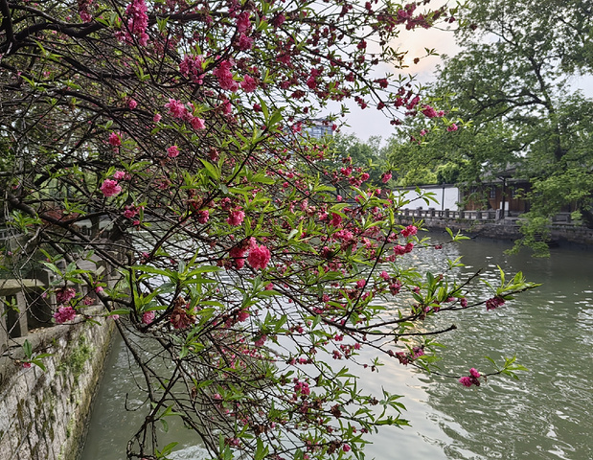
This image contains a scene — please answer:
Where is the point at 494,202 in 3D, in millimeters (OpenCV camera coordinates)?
(16854, -2320, 30125)

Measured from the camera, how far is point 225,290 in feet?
9.56

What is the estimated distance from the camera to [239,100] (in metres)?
3.46

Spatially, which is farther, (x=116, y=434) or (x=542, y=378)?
(x=542, y=378)

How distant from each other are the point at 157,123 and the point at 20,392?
2718 mm

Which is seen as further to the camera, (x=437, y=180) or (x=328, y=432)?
(x=437, y=180)

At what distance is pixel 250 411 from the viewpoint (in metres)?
2.33

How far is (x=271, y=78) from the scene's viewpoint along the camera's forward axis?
2.92m

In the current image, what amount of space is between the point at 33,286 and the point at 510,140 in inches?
717

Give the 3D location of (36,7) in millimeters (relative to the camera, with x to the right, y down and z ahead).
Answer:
(-2405, -2063, 3283)

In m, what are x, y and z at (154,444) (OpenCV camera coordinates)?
(-0.78, 1.18, 1.95)

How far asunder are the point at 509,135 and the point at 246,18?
57.3ft

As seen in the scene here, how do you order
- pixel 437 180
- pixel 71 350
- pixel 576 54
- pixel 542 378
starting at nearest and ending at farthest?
pixel 71 350
pixel 542 378
pixel 576 54
pixel 437 180

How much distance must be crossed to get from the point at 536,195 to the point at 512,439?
42.9 feet

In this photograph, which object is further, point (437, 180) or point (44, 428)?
point (437, 180)

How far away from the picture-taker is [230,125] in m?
2.62

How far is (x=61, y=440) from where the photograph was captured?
3881 millimetres

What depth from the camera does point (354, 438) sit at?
2.28 meters

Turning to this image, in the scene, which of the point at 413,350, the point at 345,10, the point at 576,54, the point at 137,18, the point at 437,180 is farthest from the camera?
the point at 437,180

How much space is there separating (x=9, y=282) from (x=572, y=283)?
1669 cm

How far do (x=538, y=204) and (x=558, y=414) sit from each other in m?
11.5

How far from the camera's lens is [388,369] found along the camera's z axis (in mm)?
7129

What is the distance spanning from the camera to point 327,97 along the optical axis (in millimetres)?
3221
